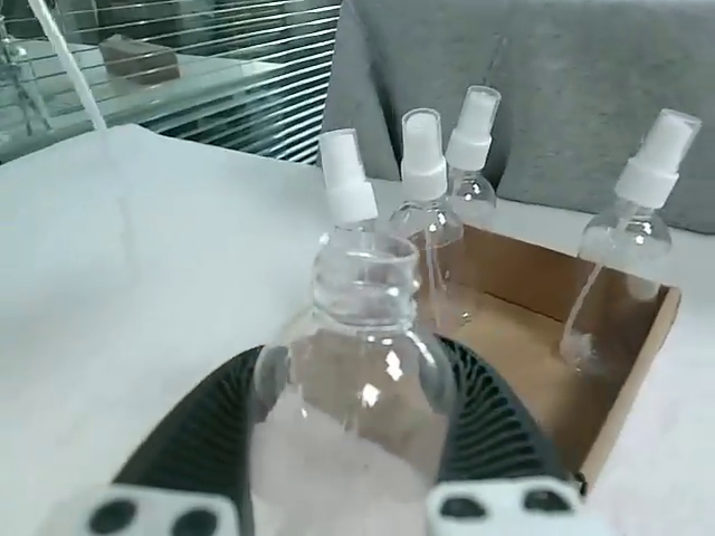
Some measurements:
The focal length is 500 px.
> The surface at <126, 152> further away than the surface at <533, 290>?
Yep
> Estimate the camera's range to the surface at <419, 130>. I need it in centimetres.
23.1 centimetres
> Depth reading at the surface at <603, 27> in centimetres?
36.3 centimetres
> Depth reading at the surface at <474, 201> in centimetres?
31.1 centimetres
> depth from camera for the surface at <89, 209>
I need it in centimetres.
48.8 centimetres
